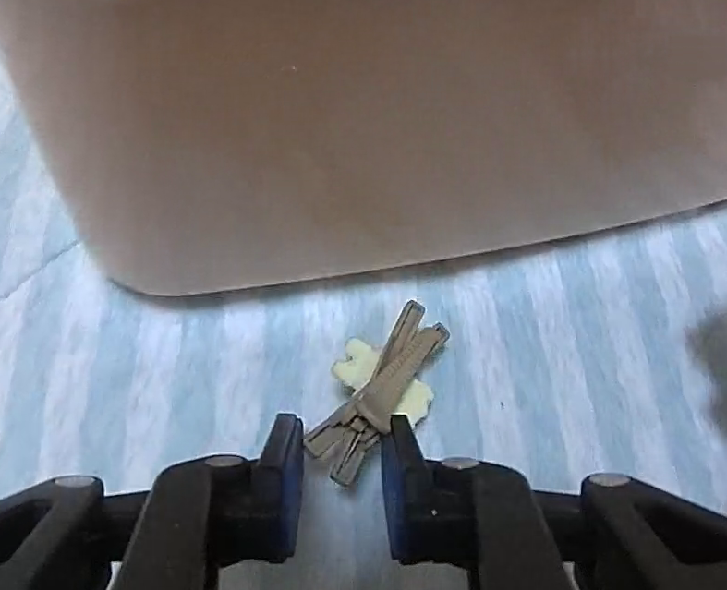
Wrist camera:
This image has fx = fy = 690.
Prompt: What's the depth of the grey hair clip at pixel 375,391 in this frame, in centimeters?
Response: 18.1 cm.

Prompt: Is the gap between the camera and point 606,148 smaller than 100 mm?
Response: No.

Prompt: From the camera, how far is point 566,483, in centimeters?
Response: 18.6 cm.

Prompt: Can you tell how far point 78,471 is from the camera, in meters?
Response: 0.168 m.

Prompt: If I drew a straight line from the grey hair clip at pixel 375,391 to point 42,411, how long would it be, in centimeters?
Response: 9.2 cm.

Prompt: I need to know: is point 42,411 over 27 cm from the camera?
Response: No.

